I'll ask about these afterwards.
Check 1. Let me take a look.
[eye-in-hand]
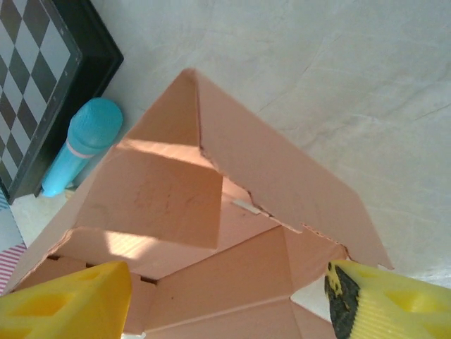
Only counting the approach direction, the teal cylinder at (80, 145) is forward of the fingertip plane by 20.1 cm.
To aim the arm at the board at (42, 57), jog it 18.9 cm left and 5.2 cm up.
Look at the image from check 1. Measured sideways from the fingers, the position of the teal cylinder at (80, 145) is 15.0 cm left.
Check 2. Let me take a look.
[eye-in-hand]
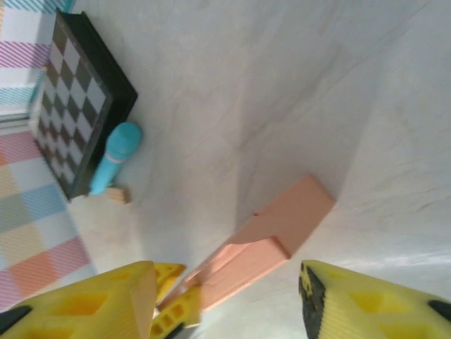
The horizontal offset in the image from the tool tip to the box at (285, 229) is 4.7 cm right.
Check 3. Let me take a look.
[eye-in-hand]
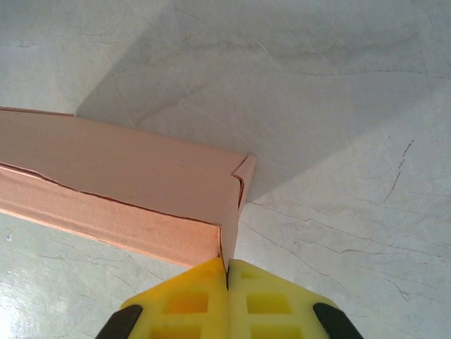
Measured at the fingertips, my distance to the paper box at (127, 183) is 5.3 cm.
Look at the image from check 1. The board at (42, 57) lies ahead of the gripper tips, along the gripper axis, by 23.8 cm.
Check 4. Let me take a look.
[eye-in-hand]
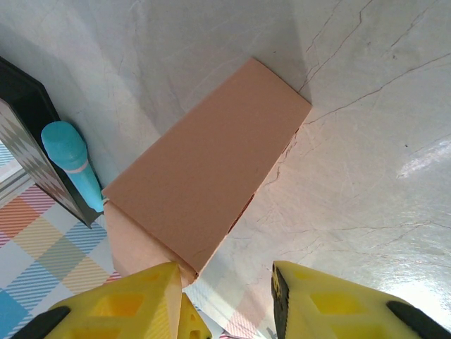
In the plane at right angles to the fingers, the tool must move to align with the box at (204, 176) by 0.8 cm left and 2.5 cm up.
